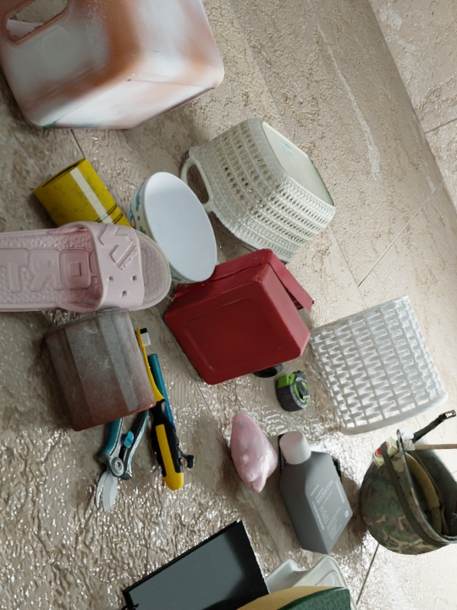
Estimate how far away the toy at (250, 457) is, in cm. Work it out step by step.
Edges: (232, 417), (270, 475)
True size ≈ 9.1 cm
Size in the image = √((270 - 232)² + (475 - 417)²) = 69 px
Focal length ≈ 780 px
Distance = focal length × true size / size in the image = 780 × 9.1 / 69 = 102.9 cm
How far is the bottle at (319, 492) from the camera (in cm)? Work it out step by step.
Edges: (294, 430), (328, 553)
True size ≈ 17.7 cm
Size in the image = √((328 - 294)² + (553 - 430)²) = 128 px
Distance = focal length × true size / size in the image = 780 × 17.7 / 128 = 107.9 cm
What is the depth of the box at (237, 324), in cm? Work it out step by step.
Edges: (184, 354), (302, 287)
True size ≈ 17.5 cm
Size in the image = √((302 - 184)² + (354 - 287)²) = 136 px
Distance = focal length × true size / size in the image = 780 × 17.5 / 136 = 100.4 cm
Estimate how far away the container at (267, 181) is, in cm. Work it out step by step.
Edges: (211, 139), (312, 239)
True size ≈ 22.3 cm
Size in the image = √((312 - 211)² + (239 - 139)²) = 142 px
Distance = focal length × true size / size in the image = 780 × 22.3 / 142 = 122.5 cm
